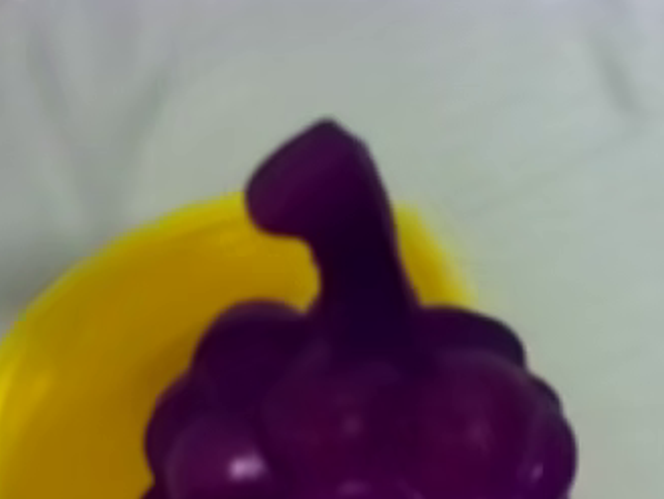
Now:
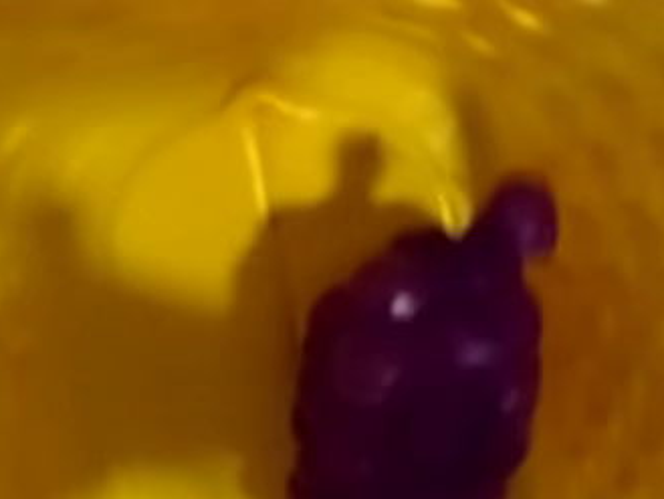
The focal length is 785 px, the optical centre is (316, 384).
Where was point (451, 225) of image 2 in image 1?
hidden
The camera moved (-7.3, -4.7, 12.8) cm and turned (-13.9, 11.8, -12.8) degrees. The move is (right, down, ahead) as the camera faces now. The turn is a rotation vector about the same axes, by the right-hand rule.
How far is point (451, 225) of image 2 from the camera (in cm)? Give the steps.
Same point in image 1: hidden, so can't triangulate
Depth by eye ~ 21.4 cm
